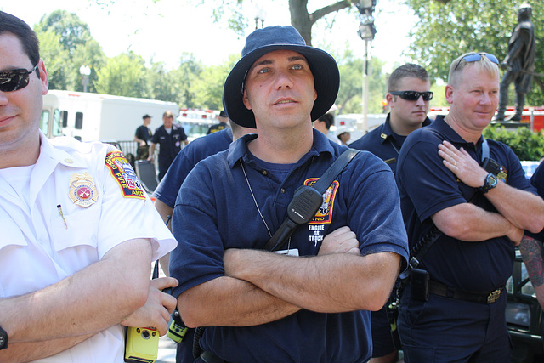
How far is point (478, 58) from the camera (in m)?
3.48
